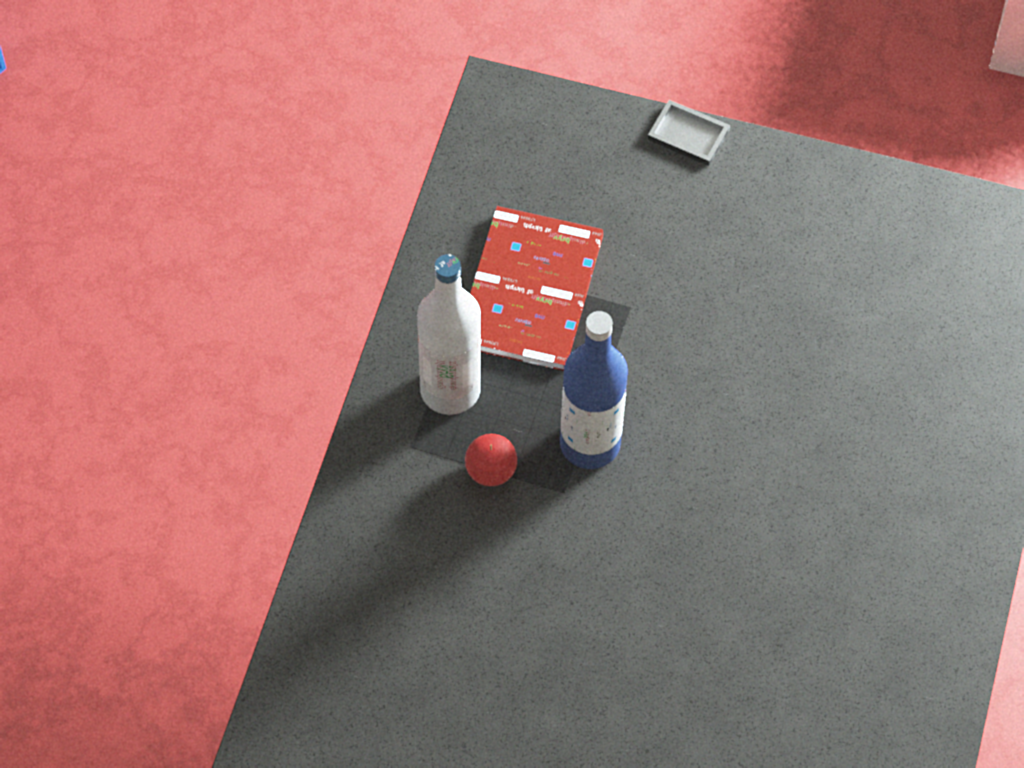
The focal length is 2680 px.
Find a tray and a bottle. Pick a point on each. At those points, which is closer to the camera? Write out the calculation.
Tray: at (688, 132), depth ~ 359.3 cm
Bottle: at (449, 342), depth ~ 322.5 cm
Compare the depths: 322.5 < 359.3
Closer to the camera: bottle
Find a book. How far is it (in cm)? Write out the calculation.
Pixel: (533, 286)
Opposite edges: (477, 272), (583, 302)
Size in the image = sqrt((583 - 477)**2 + (302 - 272)**2) = 110 px
Actual size ~ 14.3 cm
Distance = focal length * actual size / size in the image = 2680 * 14.3 / 110 = 348.4 cm
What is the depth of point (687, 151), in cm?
356.7
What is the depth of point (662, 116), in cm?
359.3
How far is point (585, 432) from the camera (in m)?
3.268
